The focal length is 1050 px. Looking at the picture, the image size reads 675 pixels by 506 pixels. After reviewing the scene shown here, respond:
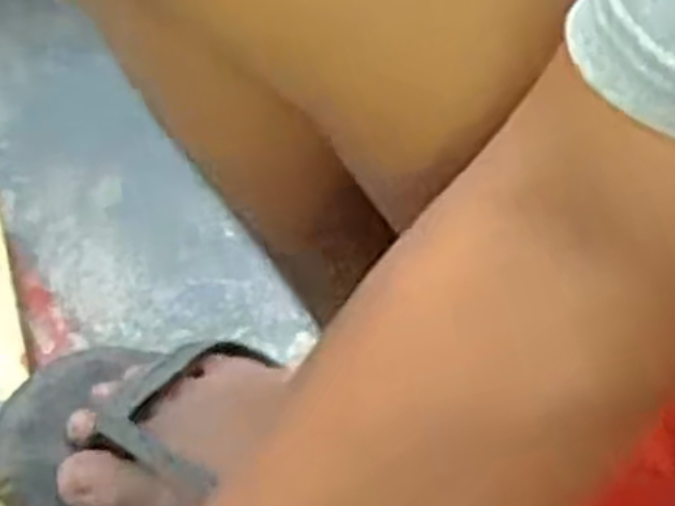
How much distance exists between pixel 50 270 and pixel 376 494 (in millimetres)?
480

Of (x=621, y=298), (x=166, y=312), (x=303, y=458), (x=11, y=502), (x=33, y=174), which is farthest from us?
(x=33, y=174)

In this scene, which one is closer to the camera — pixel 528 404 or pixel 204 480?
pixel 528 404

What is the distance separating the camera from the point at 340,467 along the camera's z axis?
0.960ft

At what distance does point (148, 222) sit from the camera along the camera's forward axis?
759 millimetres

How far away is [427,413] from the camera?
0.944 feet

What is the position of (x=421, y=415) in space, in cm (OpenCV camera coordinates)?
(2.2, 4.3, 28.8)

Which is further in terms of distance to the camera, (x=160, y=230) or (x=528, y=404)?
(x=160, y=230)

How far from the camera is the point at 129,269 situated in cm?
73.1

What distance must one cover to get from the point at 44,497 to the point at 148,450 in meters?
0.060

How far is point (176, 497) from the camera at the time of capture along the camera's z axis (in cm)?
56.4

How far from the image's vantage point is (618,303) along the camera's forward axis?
27.1 cm

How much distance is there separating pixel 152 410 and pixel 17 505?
0.089 metres

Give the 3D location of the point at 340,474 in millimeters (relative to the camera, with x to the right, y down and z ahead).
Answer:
(1, 60, 293)

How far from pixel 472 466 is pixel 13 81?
2.176 feet

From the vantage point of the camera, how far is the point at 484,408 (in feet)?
0.929

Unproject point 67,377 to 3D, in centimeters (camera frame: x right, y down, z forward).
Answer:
(-15.4, 7.1, 59.7)

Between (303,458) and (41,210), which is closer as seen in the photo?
(303,458)

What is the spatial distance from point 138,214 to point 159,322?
10.0 cm

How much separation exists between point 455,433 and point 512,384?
0.021 metres

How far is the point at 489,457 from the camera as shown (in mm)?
285

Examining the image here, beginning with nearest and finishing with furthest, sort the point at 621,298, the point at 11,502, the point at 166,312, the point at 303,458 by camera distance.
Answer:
the point at 621,298
the point at 303,458
the point at 11,502
the point at 166,312

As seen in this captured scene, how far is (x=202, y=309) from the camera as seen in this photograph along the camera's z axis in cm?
71.4
